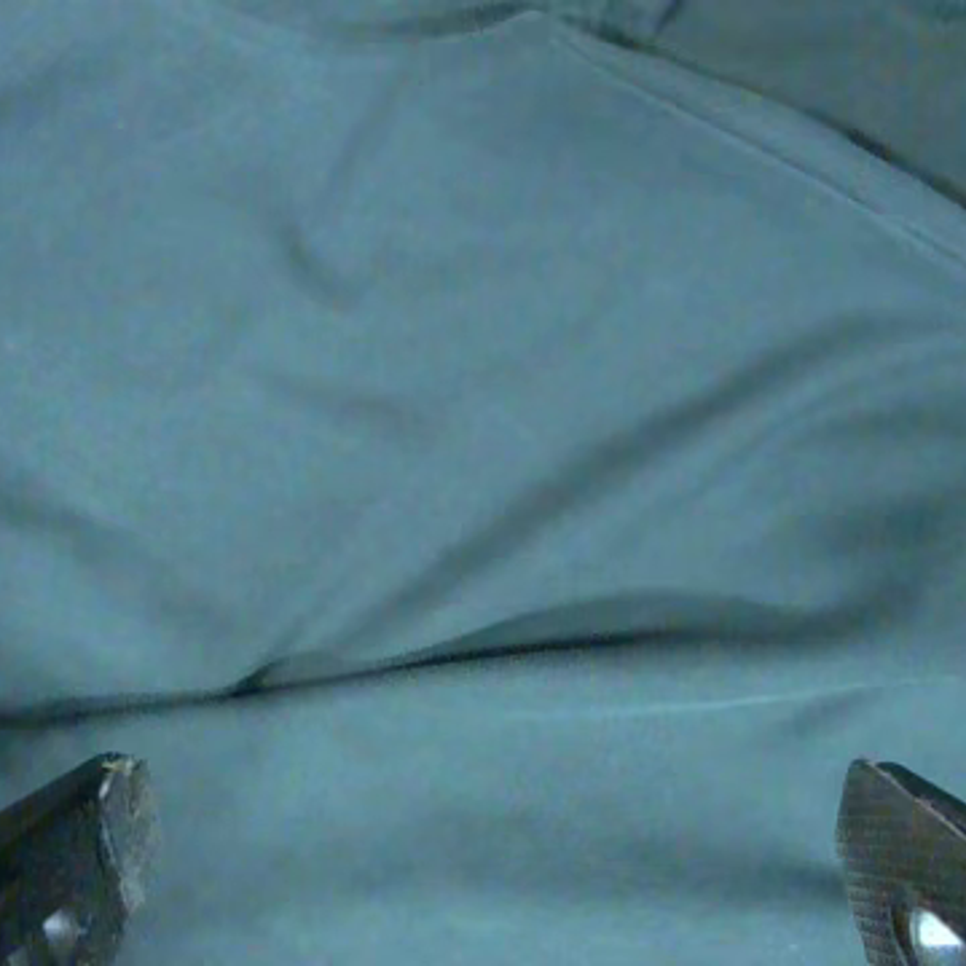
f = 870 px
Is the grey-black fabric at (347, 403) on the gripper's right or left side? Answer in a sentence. The answer is left.
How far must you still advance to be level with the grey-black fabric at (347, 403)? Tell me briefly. About 18 centimeters.
